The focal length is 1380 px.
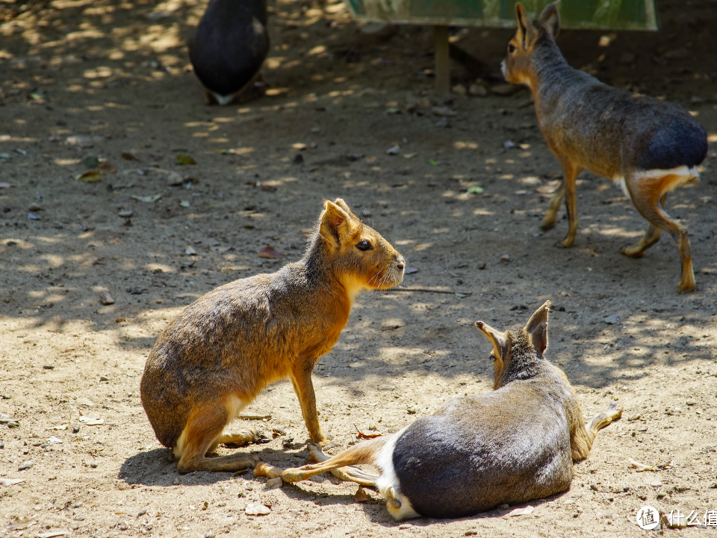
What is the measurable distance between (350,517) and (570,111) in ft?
24.4

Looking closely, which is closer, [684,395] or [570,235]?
[684,395]

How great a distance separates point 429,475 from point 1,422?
3147 millimetres

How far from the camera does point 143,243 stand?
41.9 ft

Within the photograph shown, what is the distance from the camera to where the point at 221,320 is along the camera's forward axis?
725cm

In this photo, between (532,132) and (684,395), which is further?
(532,132)

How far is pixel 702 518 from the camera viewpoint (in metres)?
5.94

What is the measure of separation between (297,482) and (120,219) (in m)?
7.34

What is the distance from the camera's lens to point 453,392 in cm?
884

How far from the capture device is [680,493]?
630 cm

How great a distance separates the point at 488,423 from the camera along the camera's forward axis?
20.2ft

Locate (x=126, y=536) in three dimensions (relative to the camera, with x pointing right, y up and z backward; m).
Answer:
(-1.02, -1.18, -6.07)

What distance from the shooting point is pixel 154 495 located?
6665 millimetres

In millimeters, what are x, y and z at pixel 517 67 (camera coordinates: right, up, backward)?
(1692, 2136, -14608)

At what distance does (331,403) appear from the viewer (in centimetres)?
885

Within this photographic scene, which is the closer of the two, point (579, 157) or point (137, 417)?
point (137, 417)

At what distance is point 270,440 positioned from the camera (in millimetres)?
8157

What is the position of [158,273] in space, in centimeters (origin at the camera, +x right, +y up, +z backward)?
(-171, -4, -1181)

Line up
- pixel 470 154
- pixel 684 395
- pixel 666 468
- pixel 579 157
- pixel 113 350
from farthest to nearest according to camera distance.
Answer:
pixel 470 154 > pixel 579 157 > pixel 113 350 > pixel 684 395 > pixel 666 468

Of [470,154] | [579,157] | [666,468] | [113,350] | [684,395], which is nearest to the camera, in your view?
[666,468]

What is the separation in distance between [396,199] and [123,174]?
124 inches

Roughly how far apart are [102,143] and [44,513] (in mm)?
11536

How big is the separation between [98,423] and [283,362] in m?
1.41
